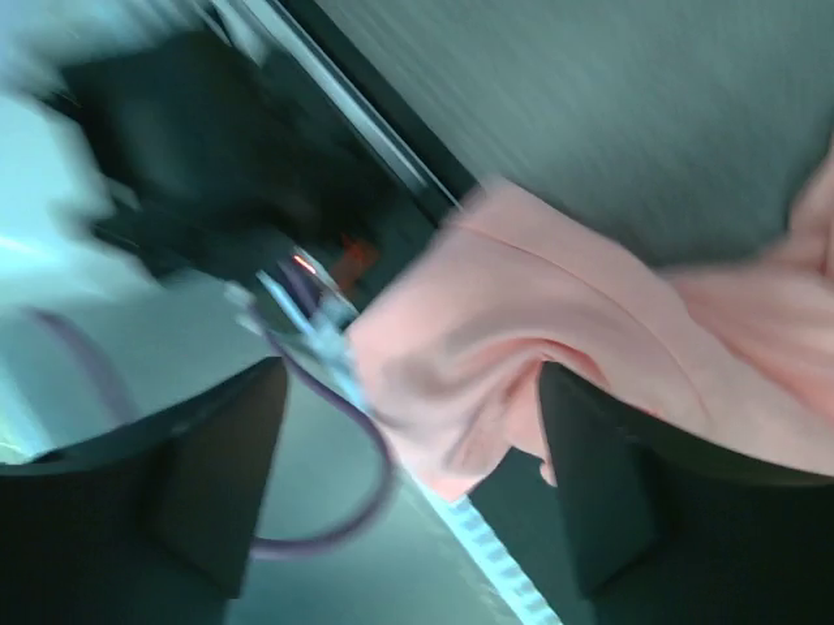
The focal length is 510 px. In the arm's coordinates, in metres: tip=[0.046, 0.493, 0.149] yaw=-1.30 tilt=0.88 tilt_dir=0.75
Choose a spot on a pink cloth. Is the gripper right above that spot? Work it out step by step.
Pink cloth: pixel (731, 374)
Spot straight below the gripper: (503, 334)
Gap right in the image ≈ 0.087 m
Gap up in the image ≈ -0.011 m
Image right, in the arm's axes = (cos(yaw), sin(yaw)) = (cos(-1.30), sin(-1.30)) = (0.267, -0.964)
Image up, in the arm's axes = (-sin(yaw), cos(yaw)) = (0.964, 0.267)
Move = gap right × image right + gap up × image up = 0.087 × (0.267, -0.964) + (-0.011) × (0.964, 0.267) = (0.013, -0.087) m
Goal = tip + move = (0.046, 0.493) + (0.013, -0.087) = (0.059, 0.406) m
Distance to move = √(0.013² + (-0.087)²) = 0.088 m
Lined up (within 0.02 m)? 0.088 ≥ 0.02, so no
